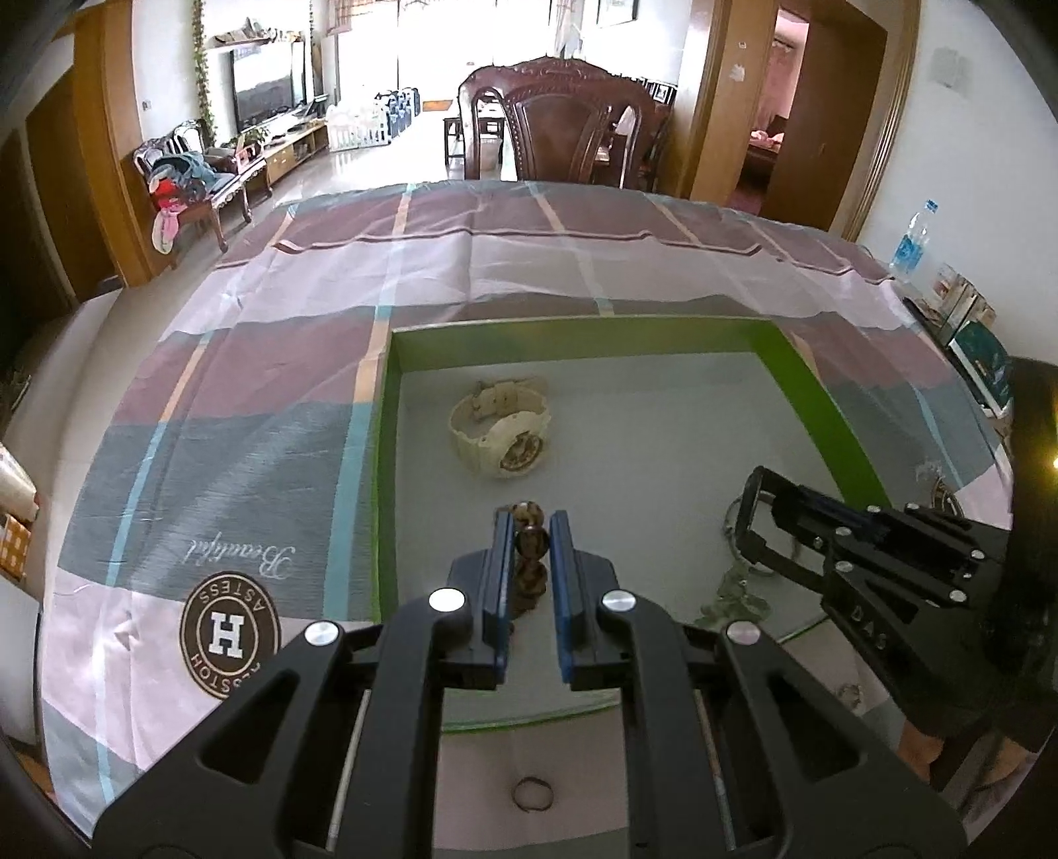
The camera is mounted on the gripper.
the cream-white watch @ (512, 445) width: 2.2 inches.
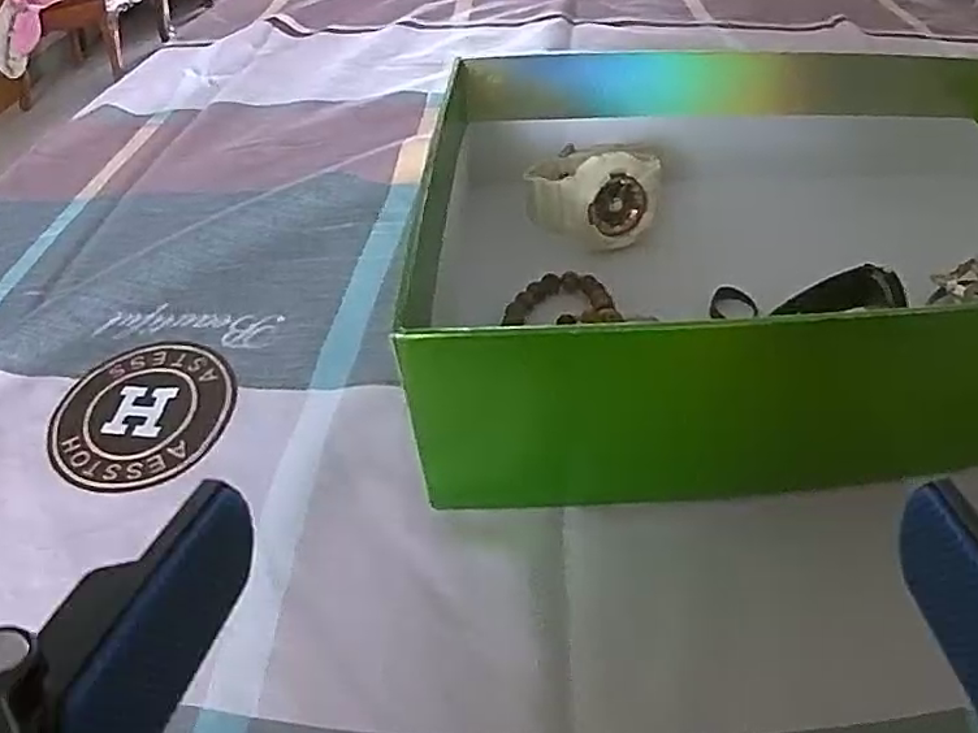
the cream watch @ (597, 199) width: 2.3 inches.
